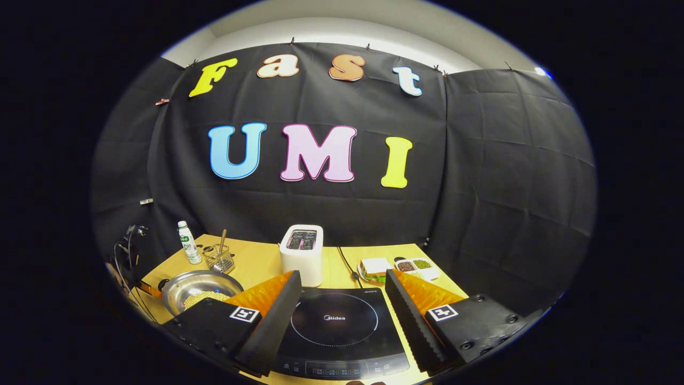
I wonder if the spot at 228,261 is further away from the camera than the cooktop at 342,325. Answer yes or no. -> yes
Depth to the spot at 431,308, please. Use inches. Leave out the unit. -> 2.8
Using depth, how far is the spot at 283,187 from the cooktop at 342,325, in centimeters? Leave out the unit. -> 71.5
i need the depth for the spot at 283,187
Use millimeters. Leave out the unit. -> 813
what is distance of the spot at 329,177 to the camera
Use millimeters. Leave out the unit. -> 848
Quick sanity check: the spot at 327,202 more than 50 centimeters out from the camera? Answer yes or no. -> yes
